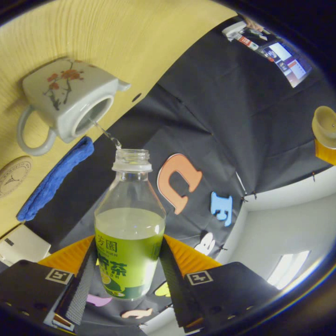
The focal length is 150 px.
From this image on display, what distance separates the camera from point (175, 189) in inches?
34.39

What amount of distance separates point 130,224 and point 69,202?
569 mm

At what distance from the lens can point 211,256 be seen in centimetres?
109.1

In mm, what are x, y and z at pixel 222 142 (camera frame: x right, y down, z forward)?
(463, -235, 1181)

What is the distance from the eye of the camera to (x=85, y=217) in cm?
53.8

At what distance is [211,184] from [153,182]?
539mm

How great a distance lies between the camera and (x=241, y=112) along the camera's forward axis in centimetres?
84.9

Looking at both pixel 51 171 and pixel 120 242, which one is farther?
pixel 51 171

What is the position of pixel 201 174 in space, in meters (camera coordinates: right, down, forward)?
(0.239, 0.049, 1.043)

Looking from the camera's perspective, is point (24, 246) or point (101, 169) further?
point (101, 169)

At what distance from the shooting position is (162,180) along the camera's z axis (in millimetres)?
823

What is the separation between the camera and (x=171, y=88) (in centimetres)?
93.2

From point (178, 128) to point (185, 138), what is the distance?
0.091 m

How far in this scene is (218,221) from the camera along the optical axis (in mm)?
1148

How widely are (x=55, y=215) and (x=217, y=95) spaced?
1.151 m

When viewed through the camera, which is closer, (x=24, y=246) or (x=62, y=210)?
(x=24, y=246)

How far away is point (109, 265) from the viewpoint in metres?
0.093
